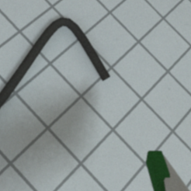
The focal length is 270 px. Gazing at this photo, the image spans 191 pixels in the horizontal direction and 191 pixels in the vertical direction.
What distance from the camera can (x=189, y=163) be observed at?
203mm

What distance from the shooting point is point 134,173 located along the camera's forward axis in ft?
0.628

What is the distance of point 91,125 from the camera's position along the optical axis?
0.190 meters

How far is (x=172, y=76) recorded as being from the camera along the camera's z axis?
0.704 feet

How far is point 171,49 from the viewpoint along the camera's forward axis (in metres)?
0.219

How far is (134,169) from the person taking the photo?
192 millimetres
